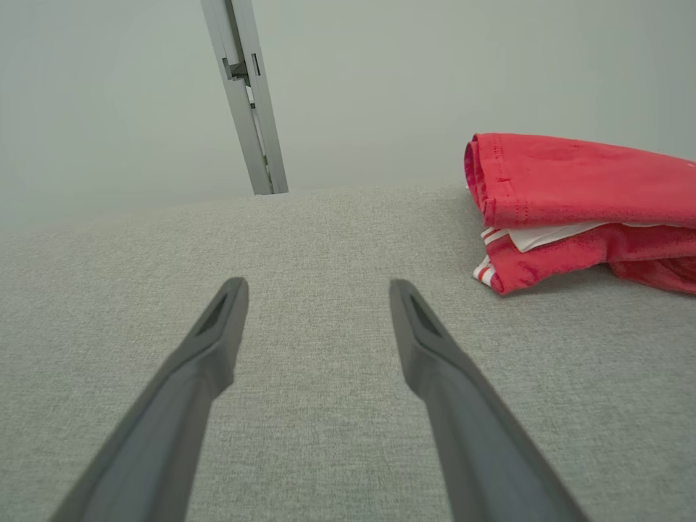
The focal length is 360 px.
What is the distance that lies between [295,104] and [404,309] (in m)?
0.64

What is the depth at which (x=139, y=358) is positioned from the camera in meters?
0.22

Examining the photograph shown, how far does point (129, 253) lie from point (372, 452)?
29.8cm

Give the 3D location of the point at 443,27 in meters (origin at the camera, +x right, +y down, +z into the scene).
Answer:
(0.155, -0.381, 0.597)

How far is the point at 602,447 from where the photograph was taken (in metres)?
0.17

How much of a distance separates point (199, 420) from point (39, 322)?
295 mm

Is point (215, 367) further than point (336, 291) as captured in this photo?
No

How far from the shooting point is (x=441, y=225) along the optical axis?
32.6 cm

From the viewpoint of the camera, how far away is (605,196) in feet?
0.76

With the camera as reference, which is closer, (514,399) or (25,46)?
(514,399)

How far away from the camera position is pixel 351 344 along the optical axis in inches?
8.75

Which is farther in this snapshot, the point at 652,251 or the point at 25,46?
the point at 25,46

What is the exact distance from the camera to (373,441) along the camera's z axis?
17.7 cm

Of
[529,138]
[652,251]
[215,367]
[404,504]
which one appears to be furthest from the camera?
[529,138]

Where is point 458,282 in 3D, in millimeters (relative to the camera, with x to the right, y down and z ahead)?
(77, 15, 261)

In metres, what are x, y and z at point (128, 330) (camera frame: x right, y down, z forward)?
(-0.159, 0.051, 0.245)

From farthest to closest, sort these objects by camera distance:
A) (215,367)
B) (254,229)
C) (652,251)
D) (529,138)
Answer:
(254,229) → (529,138) → (652,251) → (215,367)

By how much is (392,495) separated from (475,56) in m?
0.67

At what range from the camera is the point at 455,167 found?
725mm

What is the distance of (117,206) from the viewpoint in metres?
0.75

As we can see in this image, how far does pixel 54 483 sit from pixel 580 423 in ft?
0.87

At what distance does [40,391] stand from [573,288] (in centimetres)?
35.5

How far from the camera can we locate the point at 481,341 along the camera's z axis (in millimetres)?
220
